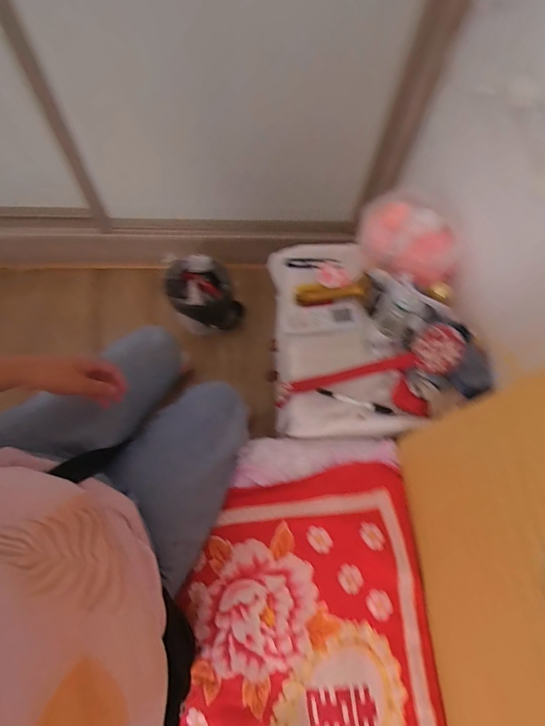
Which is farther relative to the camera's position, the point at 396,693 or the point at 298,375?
the point at 298,375

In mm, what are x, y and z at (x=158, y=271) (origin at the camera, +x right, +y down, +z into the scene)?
(-392, -316, 1317)

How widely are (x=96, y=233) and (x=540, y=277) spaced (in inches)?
46.82

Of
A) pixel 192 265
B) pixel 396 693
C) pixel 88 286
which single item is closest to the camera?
pixel 396 693

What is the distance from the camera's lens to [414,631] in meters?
0.54

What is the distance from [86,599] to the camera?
0.25 meters

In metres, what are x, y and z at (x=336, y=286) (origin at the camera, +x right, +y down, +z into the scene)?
(0.136, -0.164, 0.819)

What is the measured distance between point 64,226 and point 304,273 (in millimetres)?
834

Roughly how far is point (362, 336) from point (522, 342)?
27.4cm

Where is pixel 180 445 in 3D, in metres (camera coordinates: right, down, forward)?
(-0.153, 0.137, 0.633)

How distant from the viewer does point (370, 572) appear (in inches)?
22.28

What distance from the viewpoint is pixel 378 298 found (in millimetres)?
758

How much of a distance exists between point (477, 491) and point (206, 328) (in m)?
0.93

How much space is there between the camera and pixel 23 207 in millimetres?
1142

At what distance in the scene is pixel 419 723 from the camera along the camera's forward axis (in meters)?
0.50

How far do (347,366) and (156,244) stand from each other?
836 mm

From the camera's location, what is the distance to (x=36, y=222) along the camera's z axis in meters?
1.18

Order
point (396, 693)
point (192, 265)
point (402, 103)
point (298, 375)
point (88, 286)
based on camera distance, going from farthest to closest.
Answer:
point (88, 286)
point (192, 265)
point (402, 103)
point (298, 375)
point (396, 693)

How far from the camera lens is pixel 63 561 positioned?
0.25 metres

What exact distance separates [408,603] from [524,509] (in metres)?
0.26

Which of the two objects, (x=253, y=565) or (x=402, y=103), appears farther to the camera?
(x=402, y=103)

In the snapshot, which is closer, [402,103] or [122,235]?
[402,103]

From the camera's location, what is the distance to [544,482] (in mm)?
368
